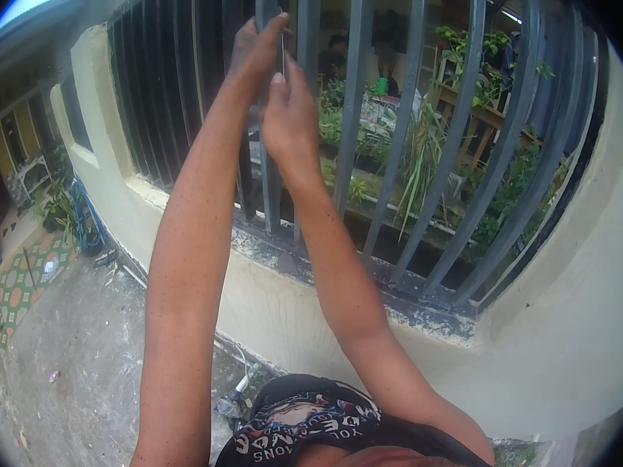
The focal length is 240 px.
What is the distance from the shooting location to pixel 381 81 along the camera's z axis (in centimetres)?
270.9

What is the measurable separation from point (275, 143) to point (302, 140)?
0.03m

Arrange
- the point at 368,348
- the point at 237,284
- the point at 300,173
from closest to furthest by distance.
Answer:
the point at 300,173 → the point at 368,348 → the point at 237,284

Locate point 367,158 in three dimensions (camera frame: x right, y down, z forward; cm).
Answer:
(36.6, -48.1, 147.3)

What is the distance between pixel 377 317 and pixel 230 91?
327 millimetres

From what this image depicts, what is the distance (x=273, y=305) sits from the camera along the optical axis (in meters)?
0.55

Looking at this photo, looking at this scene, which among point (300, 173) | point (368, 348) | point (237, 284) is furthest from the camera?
point (237, 284)

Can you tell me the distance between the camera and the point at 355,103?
9.90 inches

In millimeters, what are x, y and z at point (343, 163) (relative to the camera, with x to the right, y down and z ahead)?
(43, -92, 307)

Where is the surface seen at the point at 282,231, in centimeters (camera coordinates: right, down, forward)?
(-5.8, -0.4, 47.2)

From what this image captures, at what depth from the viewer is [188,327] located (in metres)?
0.19

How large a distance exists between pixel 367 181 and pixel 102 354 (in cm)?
254.4

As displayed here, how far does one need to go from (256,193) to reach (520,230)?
1.545ft

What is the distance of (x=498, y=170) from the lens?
0.20 metres

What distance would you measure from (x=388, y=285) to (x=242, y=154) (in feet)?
1.16

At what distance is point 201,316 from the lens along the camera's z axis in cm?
19.9

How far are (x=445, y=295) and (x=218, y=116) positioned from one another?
455 millimetres

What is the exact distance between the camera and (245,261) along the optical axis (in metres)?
0.48

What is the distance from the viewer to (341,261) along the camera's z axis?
280 mm

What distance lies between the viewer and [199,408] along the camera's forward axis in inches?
5.91

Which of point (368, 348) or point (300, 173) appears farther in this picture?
point (368, 348)

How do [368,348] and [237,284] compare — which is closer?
[368,348]
